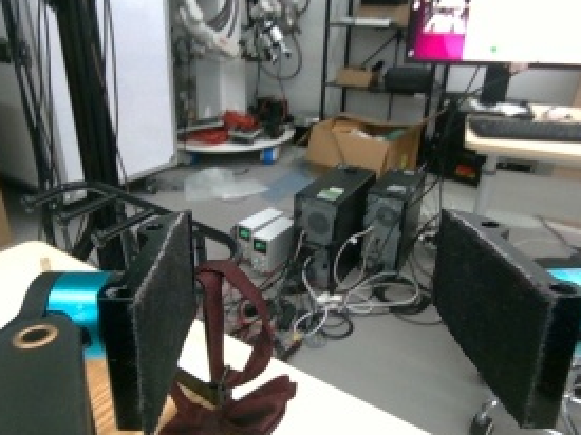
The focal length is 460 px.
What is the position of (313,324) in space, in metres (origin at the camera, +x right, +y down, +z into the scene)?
(0.076, 0.356, 1.531)

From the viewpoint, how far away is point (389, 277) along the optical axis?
176.1 centimetres

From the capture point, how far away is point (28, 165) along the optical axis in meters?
2.192

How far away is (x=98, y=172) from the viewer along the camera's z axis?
52.97 inches

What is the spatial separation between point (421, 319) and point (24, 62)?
142.3cm

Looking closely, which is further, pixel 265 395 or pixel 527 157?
pixel 527 157

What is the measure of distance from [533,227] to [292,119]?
179.4cm

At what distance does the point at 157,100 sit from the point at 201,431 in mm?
2433

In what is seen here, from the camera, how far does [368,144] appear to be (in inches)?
98.68

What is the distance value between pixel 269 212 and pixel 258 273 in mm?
298

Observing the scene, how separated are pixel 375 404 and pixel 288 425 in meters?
0.924

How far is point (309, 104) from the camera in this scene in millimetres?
3483

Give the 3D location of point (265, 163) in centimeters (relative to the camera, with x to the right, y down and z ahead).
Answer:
(-17.0, -35.4, 304.0)

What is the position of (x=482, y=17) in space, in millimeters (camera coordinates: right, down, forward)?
(588, -612, 1444)

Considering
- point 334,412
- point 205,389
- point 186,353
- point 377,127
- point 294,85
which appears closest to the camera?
point 205,389

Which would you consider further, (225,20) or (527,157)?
(225,20)

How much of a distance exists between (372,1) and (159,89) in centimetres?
150.4

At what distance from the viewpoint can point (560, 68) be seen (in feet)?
4.738

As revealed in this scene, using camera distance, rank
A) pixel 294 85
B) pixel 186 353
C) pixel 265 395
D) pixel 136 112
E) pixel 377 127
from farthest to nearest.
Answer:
1. pixel 294 85
2. pixel 377 127
3. pixel 136 112
4. pixel 186 353
5. pixel 265 395

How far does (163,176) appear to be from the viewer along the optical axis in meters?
2.789

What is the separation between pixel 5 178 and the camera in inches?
92.56

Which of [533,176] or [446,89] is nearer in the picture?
[533,176]

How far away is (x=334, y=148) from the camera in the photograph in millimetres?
2688
